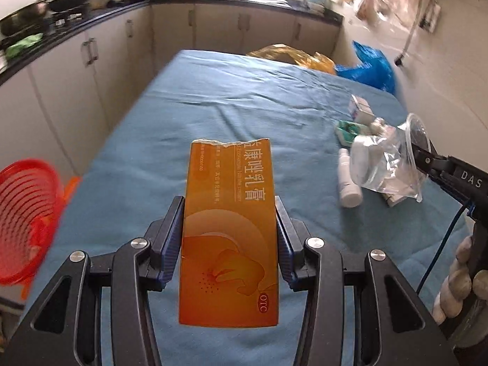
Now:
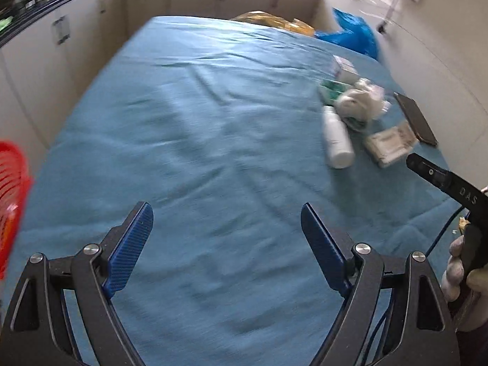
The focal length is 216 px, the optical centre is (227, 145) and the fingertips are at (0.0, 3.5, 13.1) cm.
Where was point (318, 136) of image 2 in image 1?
[332, 178]
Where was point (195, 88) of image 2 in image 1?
[221, 129]
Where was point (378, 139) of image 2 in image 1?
[388, 178]
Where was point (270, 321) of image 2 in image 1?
[274, 339]
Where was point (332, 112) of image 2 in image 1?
[347, 155]
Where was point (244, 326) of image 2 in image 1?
[252, 341]
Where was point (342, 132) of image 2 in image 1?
[354, 174]
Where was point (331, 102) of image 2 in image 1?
[346, 144]
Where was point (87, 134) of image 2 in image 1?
[119, 166]
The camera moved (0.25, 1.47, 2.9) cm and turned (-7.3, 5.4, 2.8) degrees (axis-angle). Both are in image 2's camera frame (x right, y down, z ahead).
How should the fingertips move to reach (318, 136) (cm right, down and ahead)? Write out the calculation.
In image 1: (332, 178)
Lens distortion: too large to triangulate
Depth ≈ 26.7 cm
Right of the camera ≈ 12.0 cm
Down from the camera ≈ -1.2 cm
Offset = (right, down, depth) - fingertips = (12.0, -1.2, 26.7) - (0.0, 3.5, 13.1) = (12.0, -4.7, 13.6) cm
If I closed now, would that point be between the fingertips? no
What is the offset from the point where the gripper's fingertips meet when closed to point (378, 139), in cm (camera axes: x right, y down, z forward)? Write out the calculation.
In image 1: (388, 178)
Lens distortion: too large to triangulate
Depth ≈ 26.6 cm
Right of the camera ≈ 22.6 cm
Down from the camera ≈ -1.0 cm
Offset = (right, down, depth) - fingertips = (22.6, -1.0, 26.6) - (0.0, 3.5, 13.1) = (22.6, -4.5, 13.5) cm
If I closed now, would that point be between the fingertips? no
